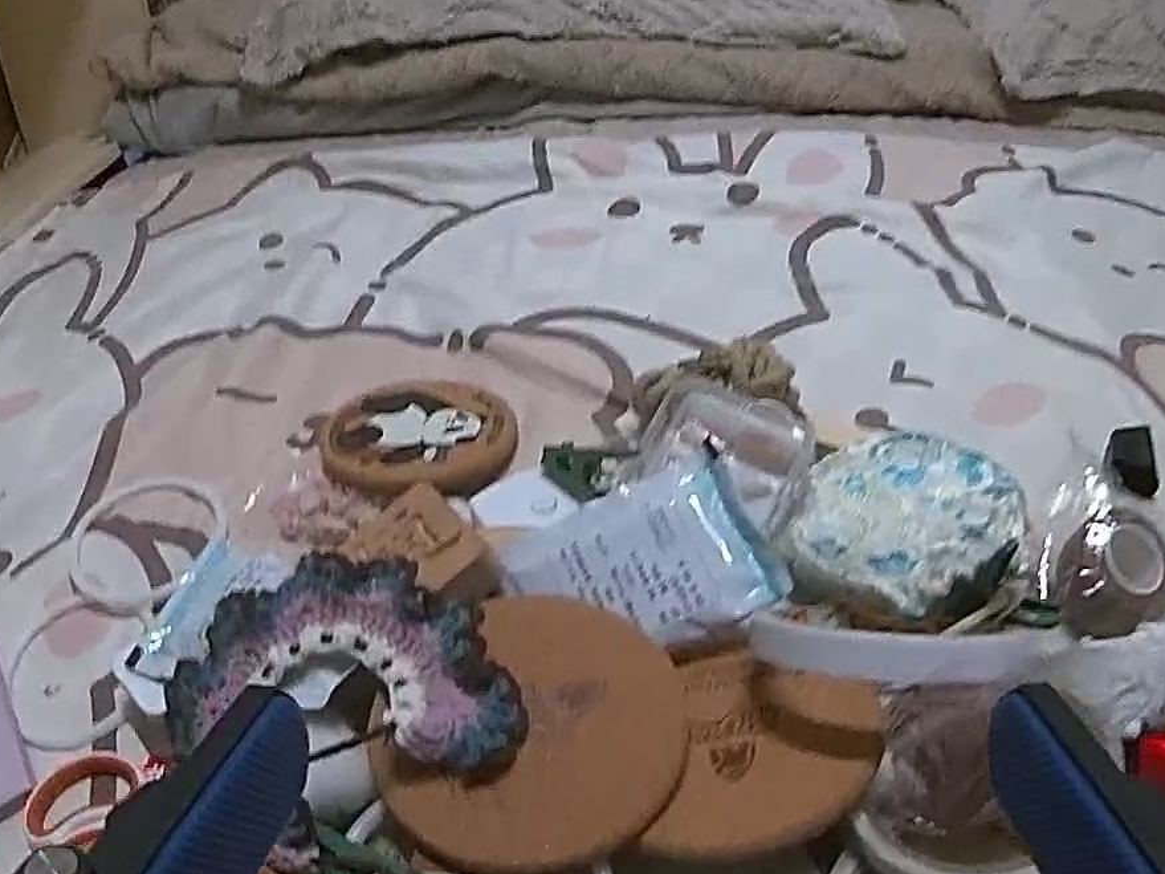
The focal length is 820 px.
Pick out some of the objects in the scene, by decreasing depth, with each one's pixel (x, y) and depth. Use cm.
1. round brown coaster: [455, 438]; 37.3 cm
2. white tissue packet: [672, 552]; 28.0 cm
3. round brown coaster: [848, 704]; 23.6 cm
4. round brown coaster: [760, 777]; 21.8 cm

